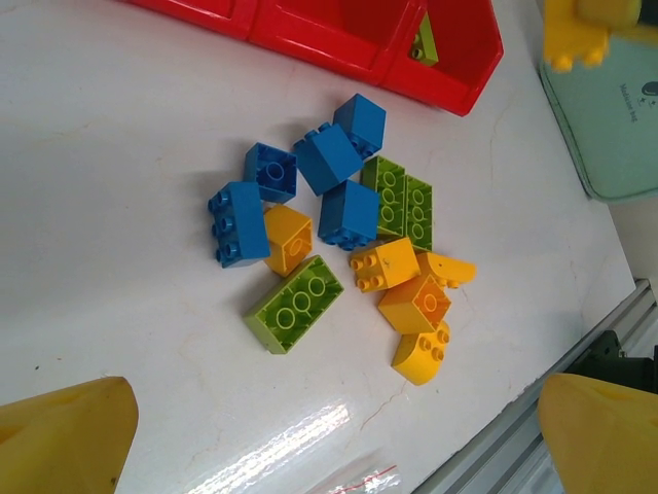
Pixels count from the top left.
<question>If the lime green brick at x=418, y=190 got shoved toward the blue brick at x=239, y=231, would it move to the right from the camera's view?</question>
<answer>No.</answer>
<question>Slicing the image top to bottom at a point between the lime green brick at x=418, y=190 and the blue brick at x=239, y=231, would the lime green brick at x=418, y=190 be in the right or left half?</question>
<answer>Right.</answer>
